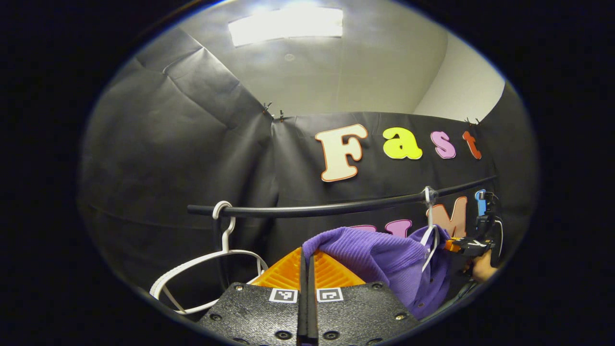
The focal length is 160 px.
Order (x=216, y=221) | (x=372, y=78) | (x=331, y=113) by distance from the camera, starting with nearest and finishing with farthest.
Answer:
(x=216, y=221), (x=331, y=113), (x=372, y=78)

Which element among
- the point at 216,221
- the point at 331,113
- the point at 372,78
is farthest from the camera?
the point at 372,78

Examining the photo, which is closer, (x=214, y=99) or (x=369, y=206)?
(x=369, y=206)

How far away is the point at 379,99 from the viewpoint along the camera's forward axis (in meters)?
1.595

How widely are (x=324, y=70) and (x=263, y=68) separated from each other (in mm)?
652

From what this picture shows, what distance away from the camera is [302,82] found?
1.415 m

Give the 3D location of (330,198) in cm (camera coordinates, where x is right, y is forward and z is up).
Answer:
(9.7, 63.2, -11.0)

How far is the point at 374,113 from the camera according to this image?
2.538ft

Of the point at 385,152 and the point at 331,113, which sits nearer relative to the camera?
the point at 385,152

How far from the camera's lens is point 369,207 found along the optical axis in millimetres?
198

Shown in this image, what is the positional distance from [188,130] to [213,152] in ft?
0.353

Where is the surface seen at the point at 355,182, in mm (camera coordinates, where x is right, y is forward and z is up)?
(206, 634, -35)

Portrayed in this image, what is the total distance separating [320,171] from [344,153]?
0.150m

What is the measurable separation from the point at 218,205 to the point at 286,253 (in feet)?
1.513

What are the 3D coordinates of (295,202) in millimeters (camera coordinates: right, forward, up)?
(-48, 632, -128)

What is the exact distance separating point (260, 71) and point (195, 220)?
171.1 centimetres

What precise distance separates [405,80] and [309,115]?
5.163 feet

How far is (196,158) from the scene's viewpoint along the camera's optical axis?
305 millimetres

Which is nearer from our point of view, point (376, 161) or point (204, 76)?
point (204, 76)

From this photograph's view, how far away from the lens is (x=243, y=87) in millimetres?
536

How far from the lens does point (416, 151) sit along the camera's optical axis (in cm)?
62.0

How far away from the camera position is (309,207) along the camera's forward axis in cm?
19.6

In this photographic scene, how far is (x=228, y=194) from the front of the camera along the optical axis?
39.6 cm
